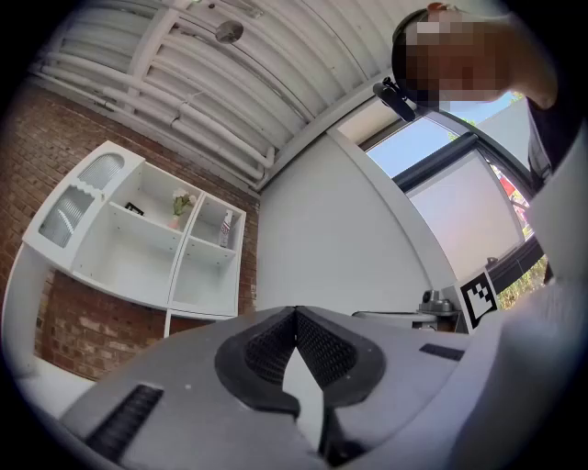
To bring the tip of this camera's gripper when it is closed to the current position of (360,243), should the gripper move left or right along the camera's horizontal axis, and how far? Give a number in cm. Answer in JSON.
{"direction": "right", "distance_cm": 29.3}

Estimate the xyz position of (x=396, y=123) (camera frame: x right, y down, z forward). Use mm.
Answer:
(1112, -1220, 1067)

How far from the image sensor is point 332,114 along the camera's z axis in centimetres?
107.8

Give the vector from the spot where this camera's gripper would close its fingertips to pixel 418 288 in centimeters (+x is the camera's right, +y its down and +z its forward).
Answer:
(41.3, 13.2, 25.2)

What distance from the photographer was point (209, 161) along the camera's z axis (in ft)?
3.94

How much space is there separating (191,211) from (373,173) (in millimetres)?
1062

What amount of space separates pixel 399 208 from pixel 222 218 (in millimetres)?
1025

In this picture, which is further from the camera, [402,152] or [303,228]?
[402,152]

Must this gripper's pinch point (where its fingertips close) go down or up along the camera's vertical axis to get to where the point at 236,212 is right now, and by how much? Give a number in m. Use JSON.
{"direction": "up", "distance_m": 0.200}

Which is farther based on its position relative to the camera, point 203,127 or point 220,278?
point 203,127

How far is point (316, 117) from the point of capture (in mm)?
1247

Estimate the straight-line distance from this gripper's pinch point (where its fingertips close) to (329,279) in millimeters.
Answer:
578

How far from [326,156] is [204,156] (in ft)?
3.73

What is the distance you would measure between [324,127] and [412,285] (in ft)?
4.93

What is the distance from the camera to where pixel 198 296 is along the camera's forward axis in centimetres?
66.0

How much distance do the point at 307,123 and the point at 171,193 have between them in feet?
4.91

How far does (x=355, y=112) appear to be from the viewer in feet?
3.41

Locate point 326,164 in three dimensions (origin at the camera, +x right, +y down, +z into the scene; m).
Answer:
(0.252, -0.555, 1.017)

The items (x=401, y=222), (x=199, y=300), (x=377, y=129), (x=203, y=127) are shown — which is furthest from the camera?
(x=377, y=129)

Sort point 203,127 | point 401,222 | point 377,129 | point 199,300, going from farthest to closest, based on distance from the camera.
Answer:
point 377,129 > point 203,127 > point 199,300 > point 401,222

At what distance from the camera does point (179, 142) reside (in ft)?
3.04

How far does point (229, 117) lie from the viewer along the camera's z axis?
1.13 m

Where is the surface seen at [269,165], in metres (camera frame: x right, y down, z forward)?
(-0.250, -0.687, 1.285)

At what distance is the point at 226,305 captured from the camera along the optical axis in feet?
2.02

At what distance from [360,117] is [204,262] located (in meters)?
1.82

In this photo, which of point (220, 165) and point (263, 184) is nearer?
point (220, 165)

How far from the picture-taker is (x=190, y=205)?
67.8cm
